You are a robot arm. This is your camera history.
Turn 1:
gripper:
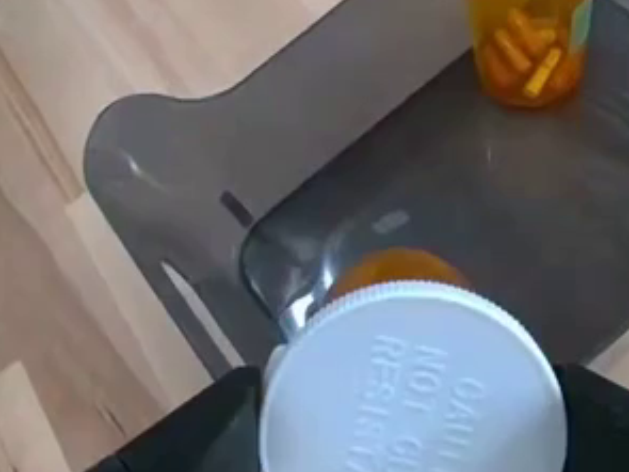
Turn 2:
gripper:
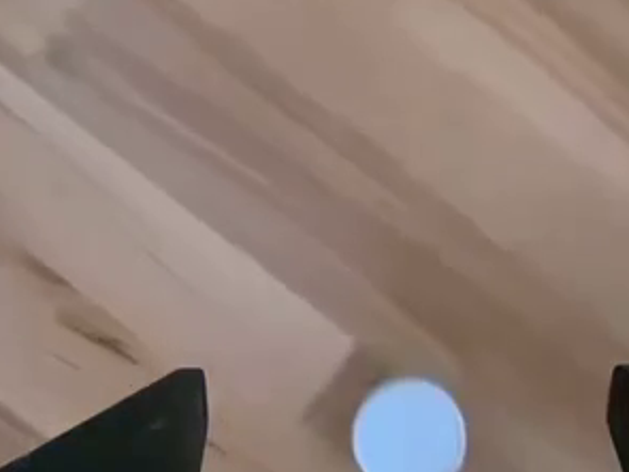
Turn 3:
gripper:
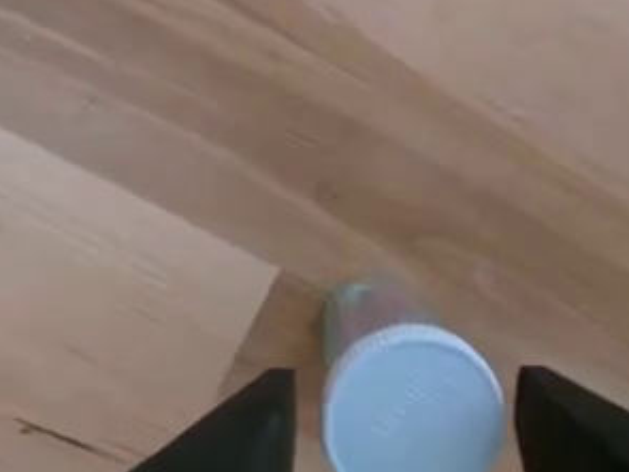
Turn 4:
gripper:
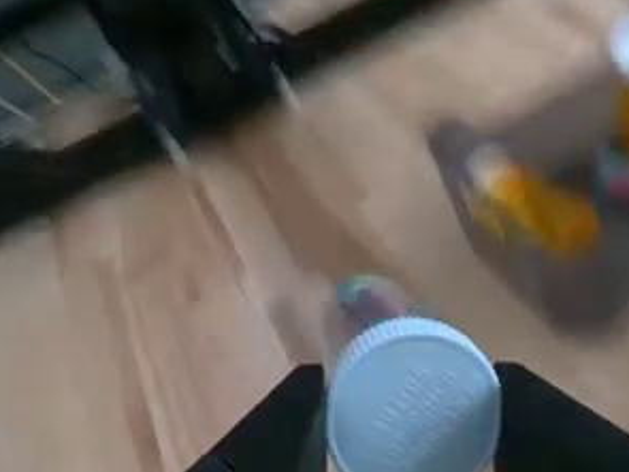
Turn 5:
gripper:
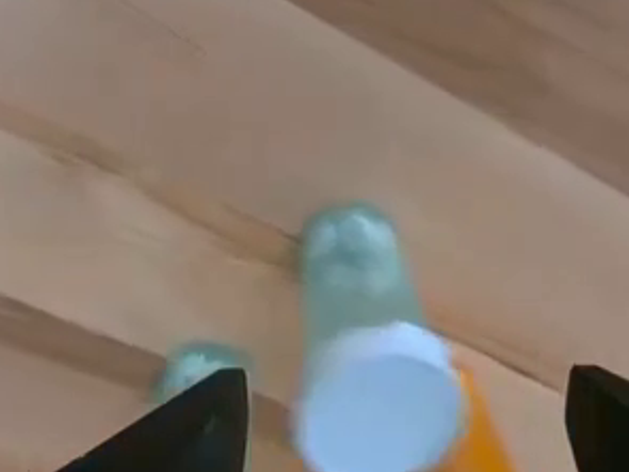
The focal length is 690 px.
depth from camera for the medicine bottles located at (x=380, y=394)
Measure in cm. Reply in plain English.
9.6cm from the camera.
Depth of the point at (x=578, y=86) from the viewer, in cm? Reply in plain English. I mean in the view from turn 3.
15.0cm from the camera.
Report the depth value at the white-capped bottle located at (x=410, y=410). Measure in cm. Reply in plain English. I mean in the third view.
It's about 9.2cm away.
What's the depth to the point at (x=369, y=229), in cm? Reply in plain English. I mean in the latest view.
15.5cm, roughly.
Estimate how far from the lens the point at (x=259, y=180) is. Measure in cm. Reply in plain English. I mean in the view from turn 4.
Close to 54.7cm.
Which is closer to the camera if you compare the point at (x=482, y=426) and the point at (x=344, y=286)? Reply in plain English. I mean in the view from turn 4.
The point at (x=482, y=426).
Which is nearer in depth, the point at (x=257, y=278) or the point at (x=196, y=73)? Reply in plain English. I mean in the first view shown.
the point at (x=257, y=278)
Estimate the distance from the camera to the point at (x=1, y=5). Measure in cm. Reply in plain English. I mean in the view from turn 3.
Somewhere near 14.6cm.
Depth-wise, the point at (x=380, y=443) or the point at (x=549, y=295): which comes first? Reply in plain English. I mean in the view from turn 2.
Going with the point at (x=380, y=443).
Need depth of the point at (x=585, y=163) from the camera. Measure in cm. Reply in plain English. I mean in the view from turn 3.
I'd estimate 15.1cm.
